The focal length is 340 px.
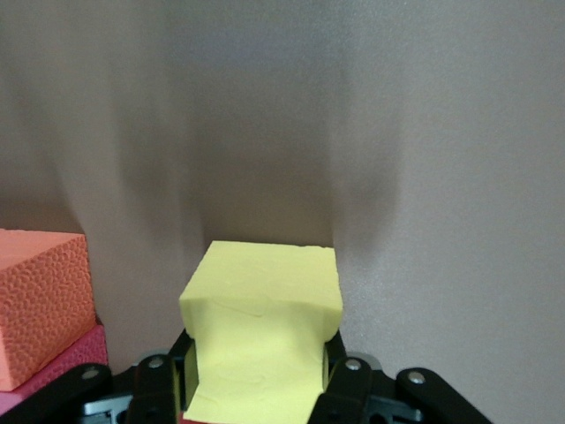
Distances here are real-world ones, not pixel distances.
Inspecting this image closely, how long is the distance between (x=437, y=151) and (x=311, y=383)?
12.0cm

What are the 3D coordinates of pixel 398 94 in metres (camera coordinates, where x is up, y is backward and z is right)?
(0.057, -0.161, 0.054)

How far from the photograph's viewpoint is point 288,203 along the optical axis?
0.179m

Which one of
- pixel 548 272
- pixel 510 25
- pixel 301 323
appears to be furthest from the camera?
pixel 548 272

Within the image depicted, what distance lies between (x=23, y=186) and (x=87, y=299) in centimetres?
7.4

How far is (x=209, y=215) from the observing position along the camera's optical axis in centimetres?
18.5

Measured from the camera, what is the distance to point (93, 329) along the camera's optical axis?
20.5 cm

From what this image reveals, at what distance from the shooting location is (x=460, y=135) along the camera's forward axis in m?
0.162

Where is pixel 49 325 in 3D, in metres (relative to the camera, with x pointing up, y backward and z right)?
(-0.056, -0.174, -0.121)

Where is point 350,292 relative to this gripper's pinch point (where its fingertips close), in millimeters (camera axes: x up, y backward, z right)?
(20, -22, 46)

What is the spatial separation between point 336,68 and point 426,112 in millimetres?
48

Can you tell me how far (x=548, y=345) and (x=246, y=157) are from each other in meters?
0.188

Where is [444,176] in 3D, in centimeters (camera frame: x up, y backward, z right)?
(1.9, -16.7, 7.8)

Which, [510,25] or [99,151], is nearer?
[510,25]

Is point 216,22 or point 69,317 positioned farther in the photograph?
point 69,317

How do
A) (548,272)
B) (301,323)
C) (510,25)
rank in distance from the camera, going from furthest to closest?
(548,272) > (510,25) > (301,323)

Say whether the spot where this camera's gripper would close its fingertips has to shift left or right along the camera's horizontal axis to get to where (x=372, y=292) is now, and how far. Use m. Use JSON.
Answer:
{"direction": "right", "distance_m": 0.058}

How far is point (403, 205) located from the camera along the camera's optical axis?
172mm

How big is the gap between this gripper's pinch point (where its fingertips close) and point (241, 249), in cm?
4.7

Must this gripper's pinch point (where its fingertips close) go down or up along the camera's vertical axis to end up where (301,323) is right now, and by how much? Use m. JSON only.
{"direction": "up", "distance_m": 0.022}

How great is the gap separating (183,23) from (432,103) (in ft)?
0.411

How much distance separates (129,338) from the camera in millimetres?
210

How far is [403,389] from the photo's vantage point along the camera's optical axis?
104 mm

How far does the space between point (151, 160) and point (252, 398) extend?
12.7cm

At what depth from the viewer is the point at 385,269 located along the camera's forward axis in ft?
0.594

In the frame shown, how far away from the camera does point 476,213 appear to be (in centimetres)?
16.9

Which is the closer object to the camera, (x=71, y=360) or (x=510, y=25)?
(x=510, y=25)
